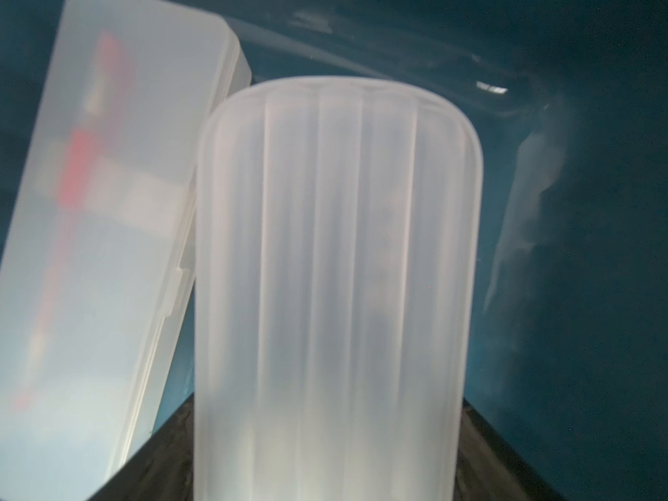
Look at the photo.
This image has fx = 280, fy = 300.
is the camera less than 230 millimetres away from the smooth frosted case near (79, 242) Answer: Yep.
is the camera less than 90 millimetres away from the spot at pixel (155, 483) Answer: Yep.
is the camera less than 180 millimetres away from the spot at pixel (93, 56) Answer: Yep.
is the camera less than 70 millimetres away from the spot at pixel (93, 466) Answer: Nope.
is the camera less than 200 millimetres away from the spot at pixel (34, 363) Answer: Yep.
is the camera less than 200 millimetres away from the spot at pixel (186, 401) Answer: Yep.
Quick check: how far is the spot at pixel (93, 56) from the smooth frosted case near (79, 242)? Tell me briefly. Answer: Best guess: 69 millimetres.
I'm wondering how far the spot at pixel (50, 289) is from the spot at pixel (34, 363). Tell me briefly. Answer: That's roughly 28 millimetres.
